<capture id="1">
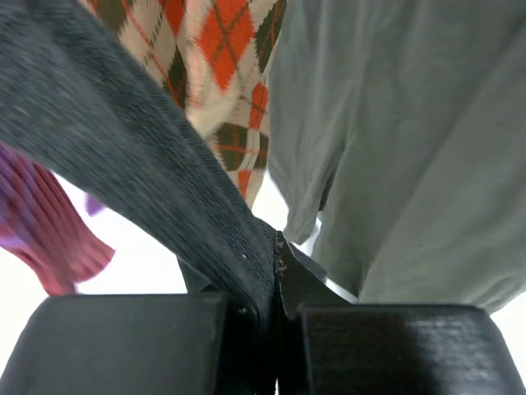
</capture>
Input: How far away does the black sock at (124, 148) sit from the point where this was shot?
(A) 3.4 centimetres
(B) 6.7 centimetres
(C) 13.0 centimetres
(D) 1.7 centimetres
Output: (B) 6.7 centimetres
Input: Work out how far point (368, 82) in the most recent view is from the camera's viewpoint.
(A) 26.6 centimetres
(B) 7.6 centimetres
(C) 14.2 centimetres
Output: (A) 26.6 centimetres
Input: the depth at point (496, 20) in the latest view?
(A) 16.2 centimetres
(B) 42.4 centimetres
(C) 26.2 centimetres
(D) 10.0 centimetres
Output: (A) 16.2 centimetres
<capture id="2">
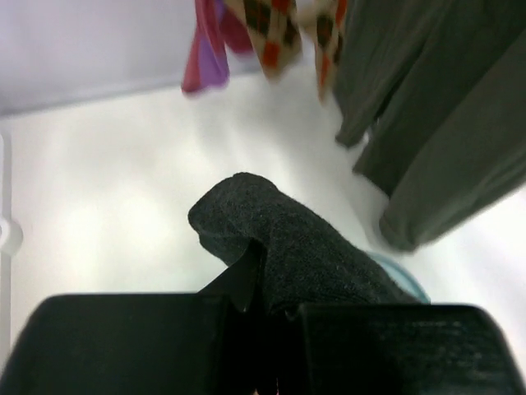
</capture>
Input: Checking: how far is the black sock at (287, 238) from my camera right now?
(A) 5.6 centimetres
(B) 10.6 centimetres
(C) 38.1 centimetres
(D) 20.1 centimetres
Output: (B) 10.6 centimetres
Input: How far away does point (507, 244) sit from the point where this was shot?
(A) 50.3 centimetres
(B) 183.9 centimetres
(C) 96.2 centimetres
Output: (A) 50.3 centimetres
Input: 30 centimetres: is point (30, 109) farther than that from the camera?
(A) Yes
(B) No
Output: (A) Yes
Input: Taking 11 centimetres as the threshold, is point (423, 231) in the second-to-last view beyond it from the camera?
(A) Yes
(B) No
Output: (A) Yes
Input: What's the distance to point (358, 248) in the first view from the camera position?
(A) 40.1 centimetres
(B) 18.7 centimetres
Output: (A) 40.1 centimetres
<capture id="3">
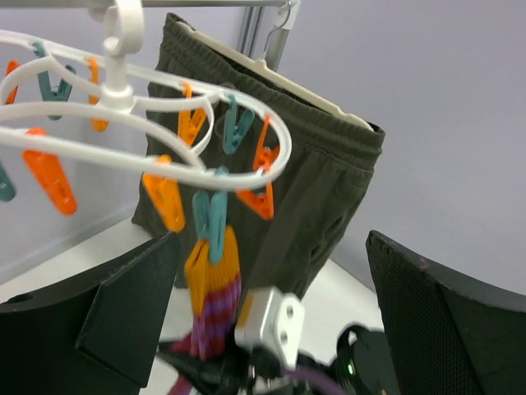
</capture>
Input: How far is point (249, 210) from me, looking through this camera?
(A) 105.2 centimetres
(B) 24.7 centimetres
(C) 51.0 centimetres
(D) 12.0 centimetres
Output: (C) 51.0 centimetres
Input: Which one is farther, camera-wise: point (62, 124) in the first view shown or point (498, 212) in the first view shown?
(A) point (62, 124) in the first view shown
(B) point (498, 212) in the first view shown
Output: (B) point (498, 212) in the first view shown
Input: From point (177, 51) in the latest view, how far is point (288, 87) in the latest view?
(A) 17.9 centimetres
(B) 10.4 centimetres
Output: (A) 17.9 centimetres
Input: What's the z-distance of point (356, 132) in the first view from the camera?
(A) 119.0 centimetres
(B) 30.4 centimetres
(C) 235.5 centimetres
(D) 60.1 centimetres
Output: (B) 30.4 centimetres
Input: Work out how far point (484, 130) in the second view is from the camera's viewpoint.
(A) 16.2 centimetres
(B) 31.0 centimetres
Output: (B) 31.0 centimetres
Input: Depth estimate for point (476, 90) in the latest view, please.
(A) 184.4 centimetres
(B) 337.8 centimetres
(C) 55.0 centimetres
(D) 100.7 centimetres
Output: (C) 55.0 centimetres
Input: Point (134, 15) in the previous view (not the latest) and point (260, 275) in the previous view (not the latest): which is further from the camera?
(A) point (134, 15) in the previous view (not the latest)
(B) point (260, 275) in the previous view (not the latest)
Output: (A) point (134, 15) in the previous view (not the latest)
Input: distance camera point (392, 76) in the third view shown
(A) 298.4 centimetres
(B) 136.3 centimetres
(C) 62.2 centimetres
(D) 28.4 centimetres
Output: (C) 62.2 centimetres
